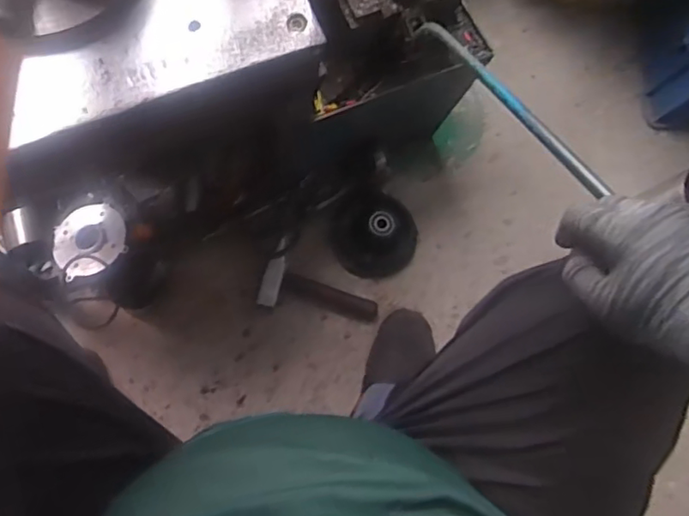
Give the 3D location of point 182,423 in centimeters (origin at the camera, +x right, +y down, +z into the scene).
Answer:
(-25.9, 26.1, 91.5)

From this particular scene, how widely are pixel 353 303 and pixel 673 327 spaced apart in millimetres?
649

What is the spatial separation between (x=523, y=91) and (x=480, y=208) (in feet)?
1.07

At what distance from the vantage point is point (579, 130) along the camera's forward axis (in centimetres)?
127.0

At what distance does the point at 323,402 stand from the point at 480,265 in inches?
14.03

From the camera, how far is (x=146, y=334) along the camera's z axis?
91.2cm

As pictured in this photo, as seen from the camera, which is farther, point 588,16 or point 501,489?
point 588,16

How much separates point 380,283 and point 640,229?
2.115ft

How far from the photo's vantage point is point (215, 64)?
1.876 ft

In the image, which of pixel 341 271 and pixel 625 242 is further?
pixel 341 271

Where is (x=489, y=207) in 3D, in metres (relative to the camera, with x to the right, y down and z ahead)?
(0.247, -0.091, 1.114)

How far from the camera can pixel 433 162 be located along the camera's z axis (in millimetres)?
1103

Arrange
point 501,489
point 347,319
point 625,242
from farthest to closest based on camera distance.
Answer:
point 347,319 → point 501,489 → point 625,242

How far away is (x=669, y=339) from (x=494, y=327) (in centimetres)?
22.2

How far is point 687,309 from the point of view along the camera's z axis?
37.9 centimetres

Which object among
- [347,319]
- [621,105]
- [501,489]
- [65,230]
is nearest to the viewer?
[501,489]

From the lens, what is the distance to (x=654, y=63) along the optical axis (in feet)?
3.92

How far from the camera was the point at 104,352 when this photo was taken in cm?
89.1

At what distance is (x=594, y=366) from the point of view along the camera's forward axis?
0.57m

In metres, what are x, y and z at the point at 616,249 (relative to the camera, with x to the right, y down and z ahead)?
(0.164, -0.006, 0.404)

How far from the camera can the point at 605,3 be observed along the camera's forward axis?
1237 millimetres

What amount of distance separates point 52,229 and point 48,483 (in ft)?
1.67

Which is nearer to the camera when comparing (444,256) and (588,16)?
(444,256)
